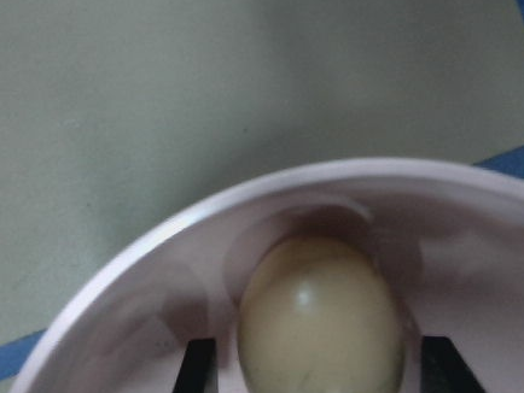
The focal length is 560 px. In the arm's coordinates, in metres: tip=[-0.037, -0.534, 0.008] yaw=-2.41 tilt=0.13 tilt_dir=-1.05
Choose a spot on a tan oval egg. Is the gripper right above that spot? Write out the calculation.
Tan oval egg: at (320, 347)
Spot straight below the gripper: (317, 370)
Error right in the picture ≈ -0.001 m
Error up in the picture ≈ 0.013 m
Picture right, in the arm's axes = (cos(yaw), sin(yaw)) = (cos(-2.41), sin(-2.41)) = (-0.744, -0.668)
Picture up, in the arm's axes = (-sin(yaw), cos(yaw)) = (0.668, -0.744)
Move = error right × picture right + error up × picture up = -0.001 × (-0.744, -0.668) + 0.013 × (0.668, -0.744) = (0.009, -0.009) m
Target = tip + move = (-0.037, -0.534) + (0.009, -0.009) = (-0.028, -0.543) m
Distance to move = √(0.009² + (-0.009)²) = 0.013 m
Lined up (within 0.02 m)? 0.013 < 0.02, so yes
